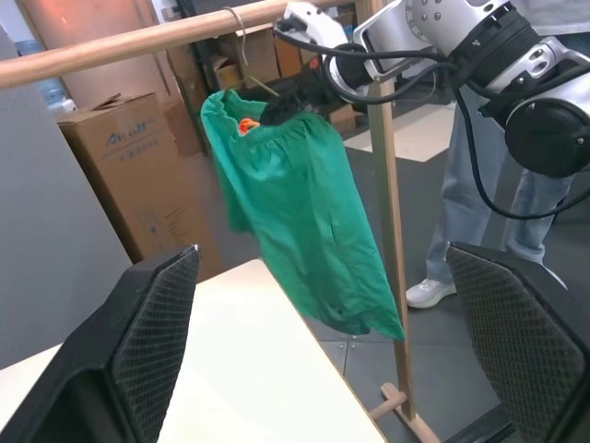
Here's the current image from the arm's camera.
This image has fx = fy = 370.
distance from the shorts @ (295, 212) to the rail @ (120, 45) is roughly 11.7 inches
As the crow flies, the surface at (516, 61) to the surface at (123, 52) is 15.6 inches.
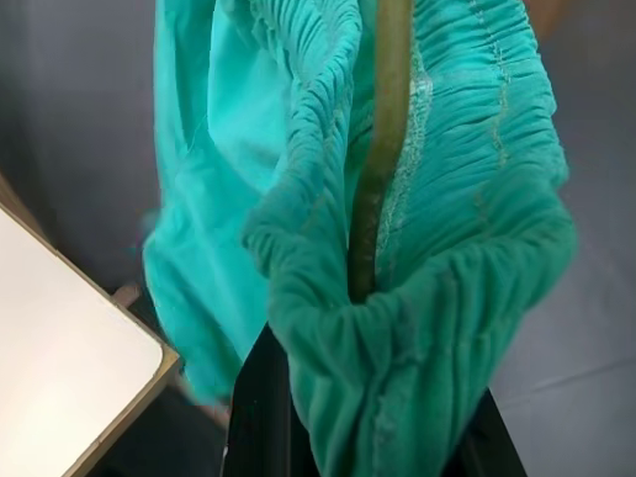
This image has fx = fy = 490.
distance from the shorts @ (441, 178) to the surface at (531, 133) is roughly 0.7 inches
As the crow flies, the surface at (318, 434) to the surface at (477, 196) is 1.7 inches.
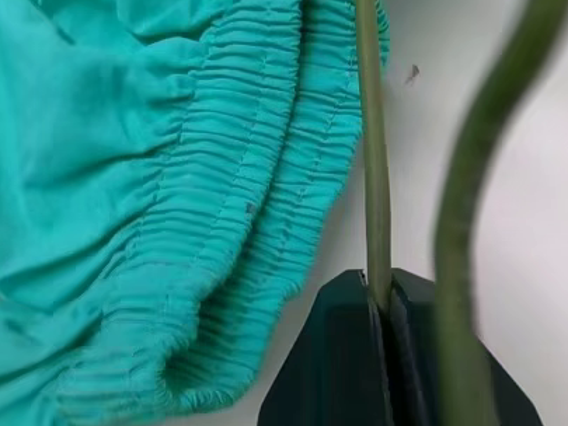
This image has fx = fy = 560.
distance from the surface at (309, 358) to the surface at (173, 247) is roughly 1.8 inches
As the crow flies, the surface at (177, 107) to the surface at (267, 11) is 1.0 inches.
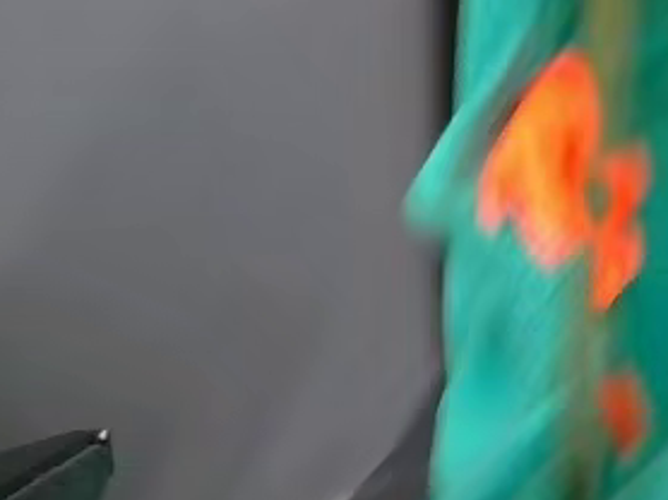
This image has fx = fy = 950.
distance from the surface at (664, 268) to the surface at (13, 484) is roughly 3.2 inches
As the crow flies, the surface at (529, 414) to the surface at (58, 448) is 2.2 inches.
